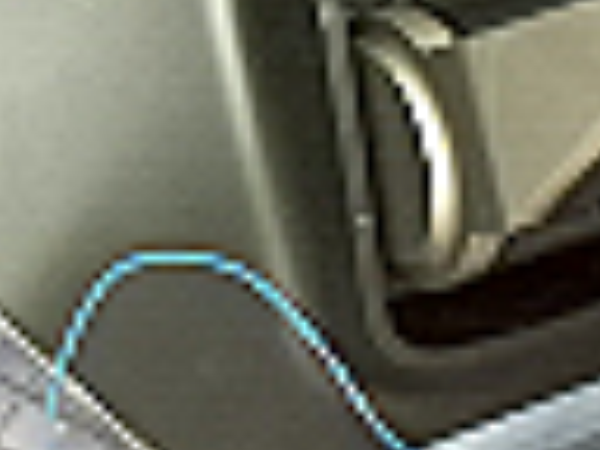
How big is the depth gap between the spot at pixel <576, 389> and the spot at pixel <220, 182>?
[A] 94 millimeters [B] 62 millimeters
A
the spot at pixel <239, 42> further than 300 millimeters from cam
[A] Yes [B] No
A
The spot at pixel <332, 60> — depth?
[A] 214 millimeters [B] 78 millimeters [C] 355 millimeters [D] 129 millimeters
C
